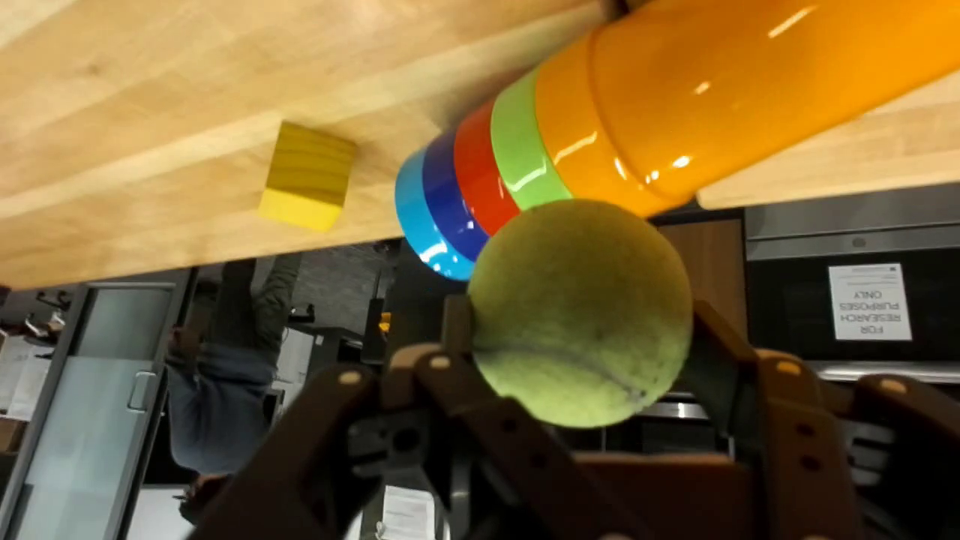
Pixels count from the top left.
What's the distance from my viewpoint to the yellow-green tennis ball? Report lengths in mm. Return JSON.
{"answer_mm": 131}
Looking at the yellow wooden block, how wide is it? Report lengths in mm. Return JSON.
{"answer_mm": 50}
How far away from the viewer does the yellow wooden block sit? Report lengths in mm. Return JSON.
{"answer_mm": 359}
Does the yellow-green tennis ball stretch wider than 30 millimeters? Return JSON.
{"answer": true}
